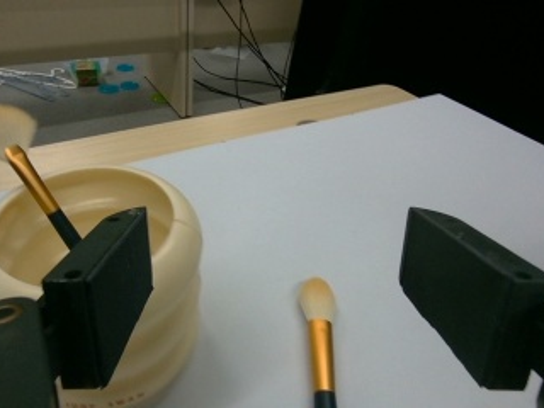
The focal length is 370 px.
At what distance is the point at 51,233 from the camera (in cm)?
19.6

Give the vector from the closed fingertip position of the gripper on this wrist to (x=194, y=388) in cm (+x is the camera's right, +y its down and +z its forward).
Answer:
(-4.6, 9.9, 9.5)

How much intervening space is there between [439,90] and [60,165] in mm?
1080

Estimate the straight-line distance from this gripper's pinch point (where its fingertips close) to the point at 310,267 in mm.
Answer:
186

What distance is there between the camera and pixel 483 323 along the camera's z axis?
75 millimetres

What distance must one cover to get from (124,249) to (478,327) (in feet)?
0.248

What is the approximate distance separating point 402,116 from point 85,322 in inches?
20.96

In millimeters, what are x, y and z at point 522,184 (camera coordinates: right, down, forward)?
(282, -22, 435)

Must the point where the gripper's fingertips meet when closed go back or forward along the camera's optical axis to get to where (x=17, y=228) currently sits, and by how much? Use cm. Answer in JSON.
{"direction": "forward", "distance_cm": 6.1}

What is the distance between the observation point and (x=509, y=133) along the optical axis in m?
0.534

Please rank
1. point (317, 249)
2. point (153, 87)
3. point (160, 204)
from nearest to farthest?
point (160, 204)
point (317, 249)
point (153, 87)

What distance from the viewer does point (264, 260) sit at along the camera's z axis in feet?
0.955

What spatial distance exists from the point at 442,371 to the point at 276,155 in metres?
0.253

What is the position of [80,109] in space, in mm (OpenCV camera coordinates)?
(-924, -455, 1711)

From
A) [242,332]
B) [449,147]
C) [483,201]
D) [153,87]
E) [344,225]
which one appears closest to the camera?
[242,332]

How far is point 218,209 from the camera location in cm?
32.7

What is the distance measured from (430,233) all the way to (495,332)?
1.06 inches

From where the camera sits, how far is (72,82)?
1902mm

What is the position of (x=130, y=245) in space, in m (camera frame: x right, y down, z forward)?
(-0.033, 0.010, 0.083)

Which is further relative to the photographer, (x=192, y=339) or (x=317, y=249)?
(x=317, y=249)

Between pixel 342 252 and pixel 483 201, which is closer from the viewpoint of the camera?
pixel 342 252

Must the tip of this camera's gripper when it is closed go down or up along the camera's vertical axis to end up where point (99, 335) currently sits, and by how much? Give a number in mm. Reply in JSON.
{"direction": "down", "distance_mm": 17}

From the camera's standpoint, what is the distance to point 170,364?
0.198 meters

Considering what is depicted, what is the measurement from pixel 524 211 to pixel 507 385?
38.5 centimetres

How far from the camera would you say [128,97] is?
6.117ft

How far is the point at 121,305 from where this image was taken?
0.253 ft

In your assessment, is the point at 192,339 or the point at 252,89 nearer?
the point at 192,339
